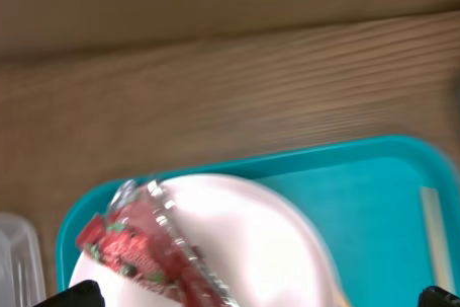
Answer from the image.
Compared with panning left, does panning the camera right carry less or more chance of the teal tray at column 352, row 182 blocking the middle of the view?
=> more
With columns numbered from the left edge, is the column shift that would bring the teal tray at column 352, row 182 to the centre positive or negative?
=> negative
